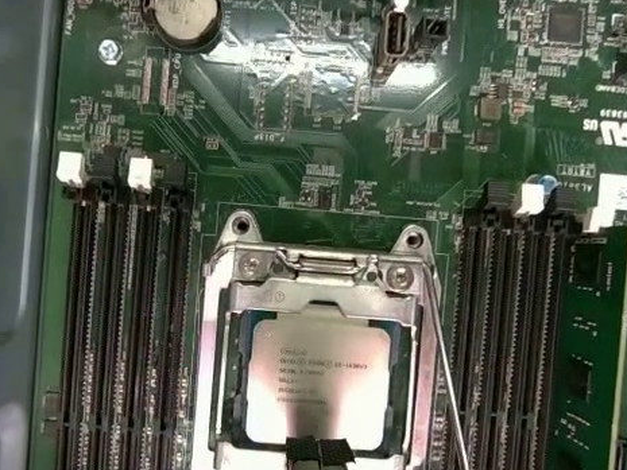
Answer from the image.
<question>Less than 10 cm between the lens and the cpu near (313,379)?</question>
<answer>no</answer>
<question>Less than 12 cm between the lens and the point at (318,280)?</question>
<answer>no</answer>
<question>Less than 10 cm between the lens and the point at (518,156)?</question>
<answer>no</answer>
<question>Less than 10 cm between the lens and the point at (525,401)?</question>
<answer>no</answer>
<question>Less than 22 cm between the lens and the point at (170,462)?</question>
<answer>yes</answer>
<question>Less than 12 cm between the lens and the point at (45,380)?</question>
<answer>no</answer>
